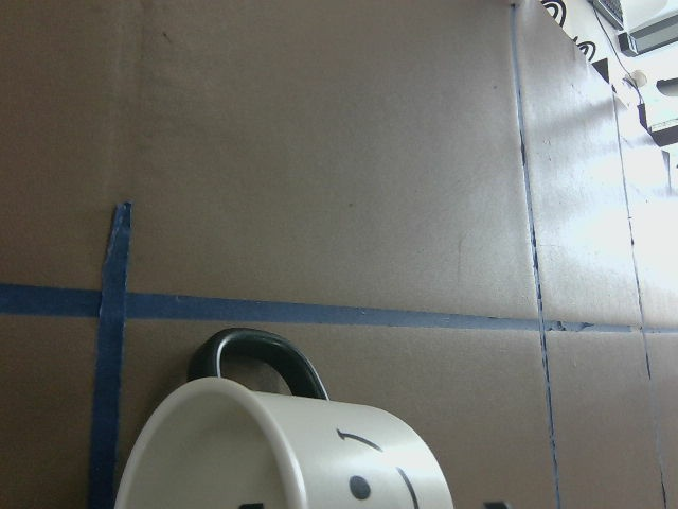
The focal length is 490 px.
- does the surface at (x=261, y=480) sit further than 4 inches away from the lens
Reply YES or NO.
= YES
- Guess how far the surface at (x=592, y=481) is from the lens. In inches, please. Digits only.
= 20.1
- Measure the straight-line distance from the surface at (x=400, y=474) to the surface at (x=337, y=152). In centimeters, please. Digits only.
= 18.7
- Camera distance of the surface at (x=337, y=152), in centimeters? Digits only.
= 29.2
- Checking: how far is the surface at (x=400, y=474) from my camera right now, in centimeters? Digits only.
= 16.2
